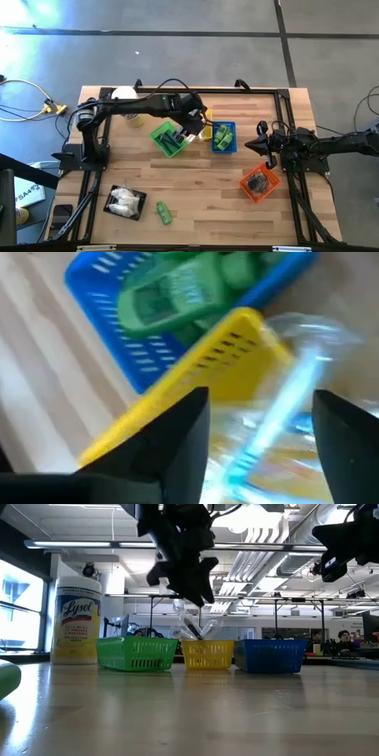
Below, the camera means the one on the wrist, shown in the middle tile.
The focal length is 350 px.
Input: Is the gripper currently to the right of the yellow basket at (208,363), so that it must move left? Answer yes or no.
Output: yes
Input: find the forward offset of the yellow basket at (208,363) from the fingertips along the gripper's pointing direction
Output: about 9.4 cm
